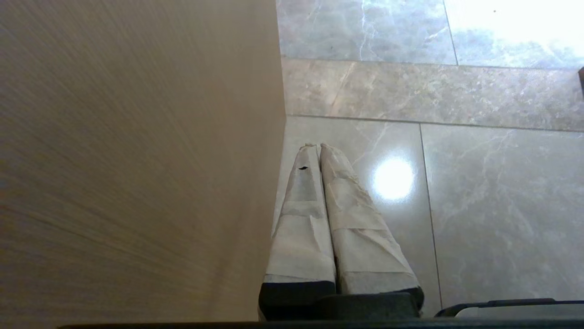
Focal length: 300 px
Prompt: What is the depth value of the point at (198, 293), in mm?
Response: Approximately 299 millimeters.

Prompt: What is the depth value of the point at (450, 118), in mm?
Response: Approximately 892 millimeters.

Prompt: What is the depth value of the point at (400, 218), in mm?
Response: Approximately 755 millimeters.

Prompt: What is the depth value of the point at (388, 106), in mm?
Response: Approximately 924 millimeters.

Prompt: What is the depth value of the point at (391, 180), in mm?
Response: Approximately 807 millimeters.

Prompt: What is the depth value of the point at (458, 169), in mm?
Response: Approximately 812 millimeters.

